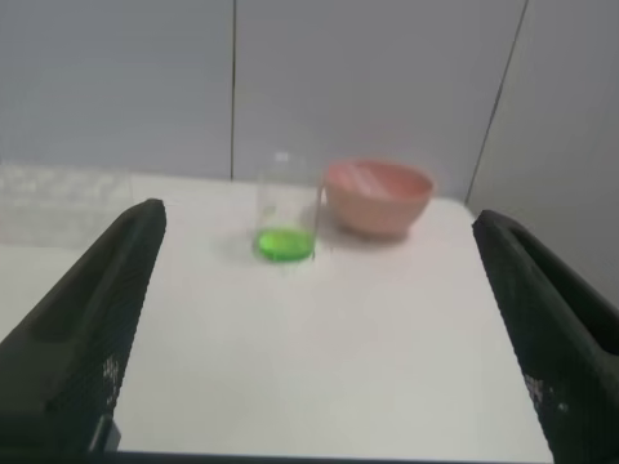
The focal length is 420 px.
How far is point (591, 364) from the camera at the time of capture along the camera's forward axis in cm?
7.7

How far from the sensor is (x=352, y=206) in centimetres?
52.5

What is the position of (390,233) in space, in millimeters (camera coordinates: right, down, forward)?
(109, 3, 582)

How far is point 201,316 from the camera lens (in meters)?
0.394

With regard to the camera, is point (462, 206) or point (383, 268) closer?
point (383, 268)

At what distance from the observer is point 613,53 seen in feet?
1.990

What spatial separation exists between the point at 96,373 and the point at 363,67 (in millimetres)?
623

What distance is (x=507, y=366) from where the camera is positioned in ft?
1.242

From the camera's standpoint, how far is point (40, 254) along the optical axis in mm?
458

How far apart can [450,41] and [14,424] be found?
0.675 meters

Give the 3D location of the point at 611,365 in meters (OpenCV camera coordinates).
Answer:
(0.053, 0.024, 0.076)

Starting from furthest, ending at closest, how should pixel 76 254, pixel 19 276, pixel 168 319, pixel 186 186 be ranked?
pixel 186 186 → pixel 76 254 → pixel 19 276 → pixel 168 319

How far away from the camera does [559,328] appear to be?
86mm

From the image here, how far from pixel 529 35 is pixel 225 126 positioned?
1.508ft

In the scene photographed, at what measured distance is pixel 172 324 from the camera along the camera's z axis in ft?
1.248

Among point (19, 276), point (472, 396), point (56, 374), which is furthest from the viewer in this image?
point (19, 276)

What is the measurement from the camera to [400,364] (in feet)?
1.202

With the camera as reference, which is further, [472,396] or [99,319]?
[472,396]

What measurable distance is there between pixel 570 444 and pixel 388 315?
34.7 centimetres

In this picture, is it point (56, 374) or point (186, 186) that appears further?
point (186, 186)

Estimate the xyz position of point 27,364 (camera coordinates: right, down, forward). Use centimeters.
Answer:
(-4.7, 2.2, 6.6)

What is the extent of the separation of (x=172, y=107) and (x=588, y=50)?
2.001ft

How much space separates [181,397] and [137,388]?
0.118 ft
